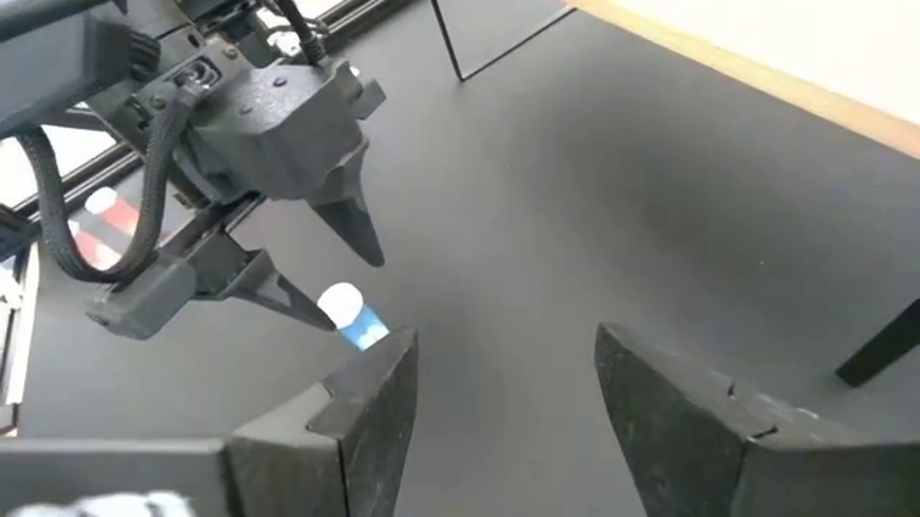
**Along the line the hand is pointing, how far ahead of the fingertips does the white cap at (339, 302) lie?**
16.1 cm

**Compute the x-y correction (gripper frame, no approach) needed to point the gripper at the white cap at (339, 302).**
left by 8.6 cm, then down by 6.8 cm

